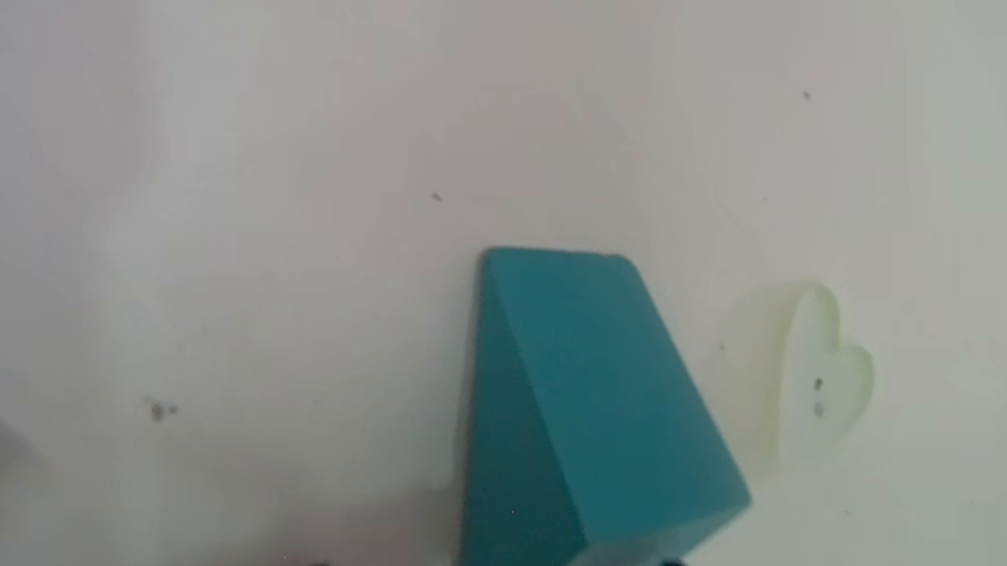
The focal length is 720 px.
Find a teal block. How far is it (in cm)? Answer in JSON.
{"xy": [601, 465], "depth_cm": 9.5}
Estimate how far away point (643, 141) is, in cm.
12.3
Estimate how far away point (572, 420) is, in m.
0.096
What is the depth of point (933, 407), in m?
0.174
